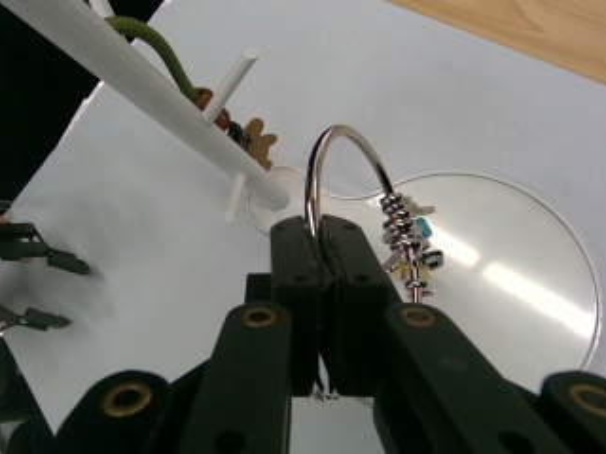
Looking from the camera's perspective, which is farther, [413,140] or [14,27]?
[14,27]

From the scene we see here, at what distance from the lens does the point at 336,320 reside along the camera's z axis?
8.1 centimetres

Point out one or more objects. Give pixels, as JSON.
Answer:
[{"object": "key ring", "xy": [347, 171]}]

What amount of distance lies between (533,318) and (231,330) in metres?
0.24

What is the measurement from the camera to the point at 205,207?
0.38 m

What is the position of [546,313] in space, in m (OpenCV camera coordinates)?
(0.145, 0.052, 0.254)

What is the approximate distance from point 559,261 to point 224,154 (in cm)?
21.4

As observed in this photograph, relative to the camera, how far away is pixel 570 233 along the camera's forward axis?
0.26 meters

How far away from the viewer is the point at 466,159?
1.009 feet

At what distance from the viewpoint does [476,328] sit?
0.867ft

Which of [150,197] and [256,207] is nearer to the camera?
[256,207]

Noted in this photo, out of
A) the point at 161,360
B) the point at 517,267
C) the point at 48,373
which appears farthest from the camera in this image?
the point at 48,373

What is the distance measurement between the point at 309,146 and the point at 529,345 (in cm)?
21.7

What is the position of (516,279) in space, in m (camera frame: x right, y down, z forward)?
(0.132, 0.032, 0.264)

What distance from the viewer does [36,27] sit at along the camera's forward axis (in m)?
0.14

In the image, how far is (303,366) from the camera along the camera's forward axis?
0.08 m

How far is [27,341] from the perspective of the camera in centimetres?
41.6

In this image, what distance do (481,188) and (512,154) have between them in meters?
0.04
